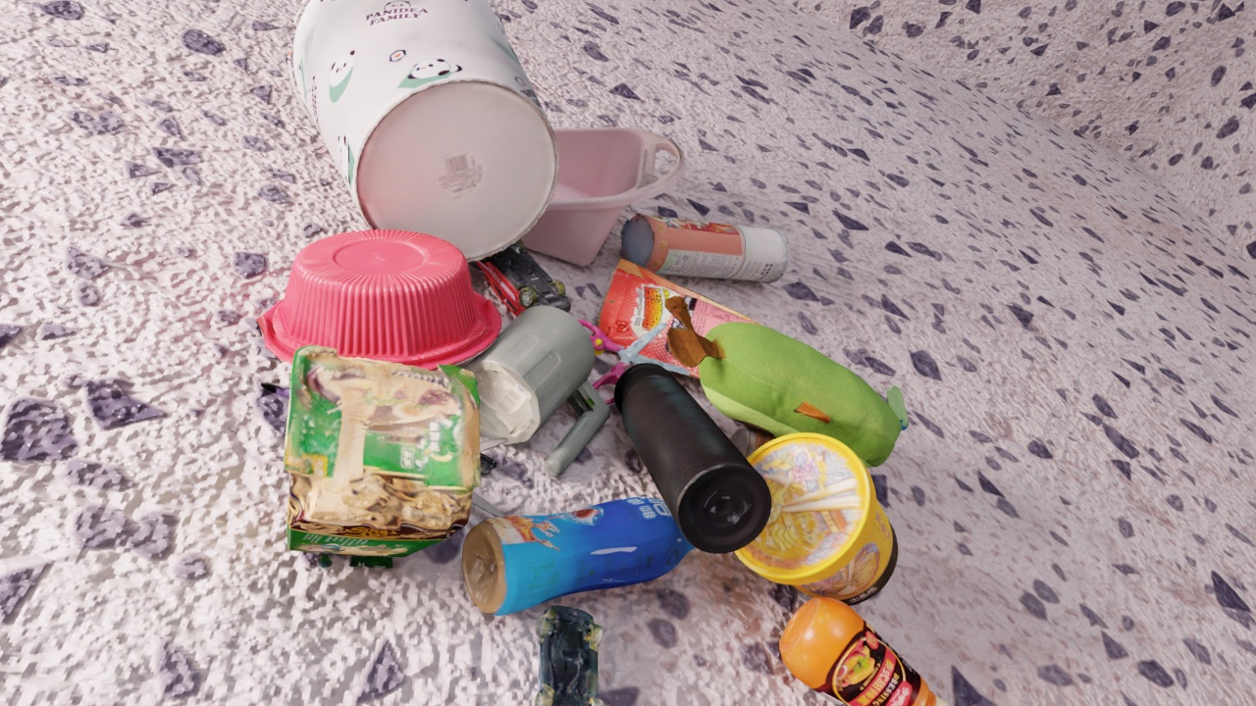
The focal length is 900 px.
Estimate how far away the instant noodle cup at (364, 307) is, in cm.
73.1
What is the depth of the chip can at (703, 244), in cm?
109.0
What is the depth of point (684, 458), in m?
0.691
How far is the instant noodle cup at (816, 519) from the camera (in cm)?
71.9
